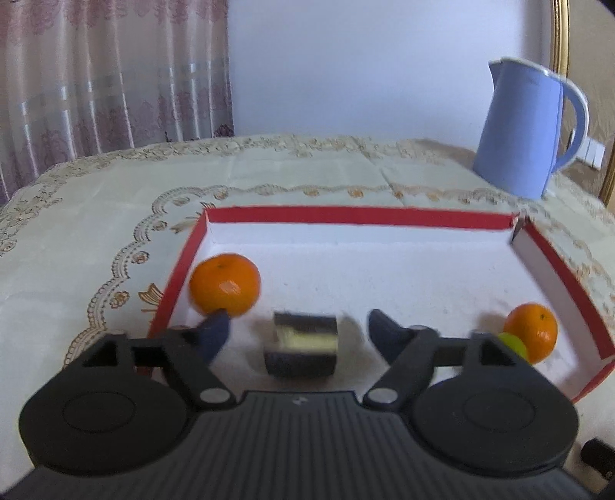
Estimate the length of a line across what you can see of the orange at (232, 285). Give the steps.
Actual size ≈ 4.3 cm
Opposite edges: (189, 285), (260, 285)
Size in the image = 260 - 189 = 71 px
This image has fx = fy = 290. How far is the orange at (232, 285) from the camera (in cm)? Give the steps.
Depth = focal length * actual size / size in the image = 290 * 4.3 / 71 = 17.6 cm
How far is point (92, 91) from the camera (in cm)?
58.4
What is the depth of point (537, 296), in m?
0.189
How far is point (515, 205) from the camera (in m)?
0.338
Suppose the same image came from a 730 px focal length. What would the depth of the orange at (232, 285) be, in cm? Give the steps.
Depth = focal length * actual size / size in the image = 730 * 4.3 / 71 = 44.2 cm
